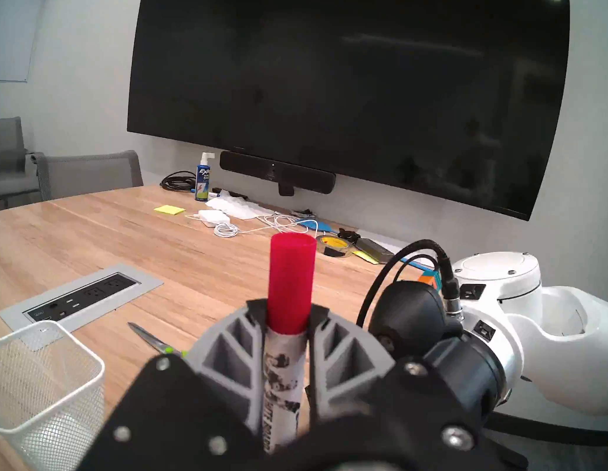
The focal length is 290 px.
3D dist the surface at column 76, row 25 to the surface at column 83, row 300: 1.963 meters
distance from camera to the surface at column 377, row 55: 0.848 meters
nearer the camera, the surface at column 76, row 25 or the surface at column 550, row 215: The surface at column 550, row 215
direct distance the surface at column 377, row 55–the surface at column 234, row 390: 1.017 meters
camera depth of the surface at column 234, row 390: 0.070 meters
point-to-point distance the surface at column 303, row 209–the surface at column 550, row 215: 0.903 meters
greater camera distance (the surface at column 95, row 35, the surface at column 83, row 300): The surface at column 95, row 35
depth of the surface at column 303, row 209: 1.194 meters
